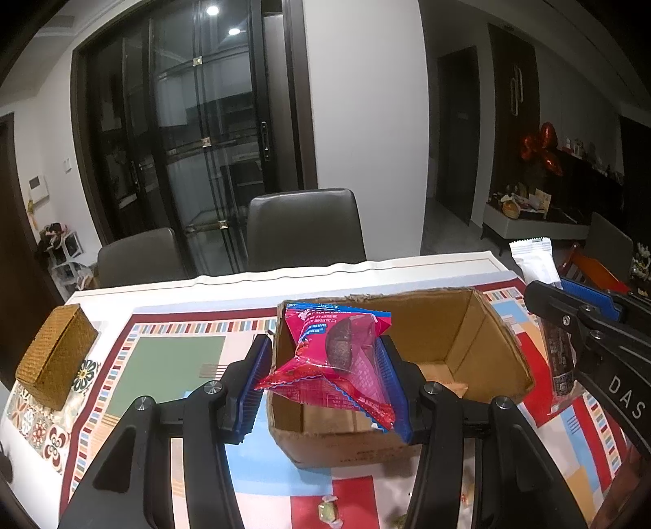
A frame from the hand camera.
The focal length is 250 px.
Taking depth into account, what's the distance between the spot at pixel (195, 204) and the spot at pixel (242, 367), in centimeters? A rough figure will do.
about 152 cm
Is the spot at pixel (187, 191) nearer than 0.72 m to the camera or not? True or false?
false
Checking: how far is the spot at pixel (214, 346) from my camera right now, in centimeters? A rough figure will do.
about 41 cm
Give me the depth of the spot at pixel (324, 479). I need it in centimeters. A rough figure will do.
about 22 cm
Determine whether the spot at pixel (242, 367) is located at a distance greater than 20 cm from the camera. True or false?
false
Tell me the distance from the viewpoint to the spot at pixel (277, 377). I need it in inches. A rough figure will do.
about 3 in
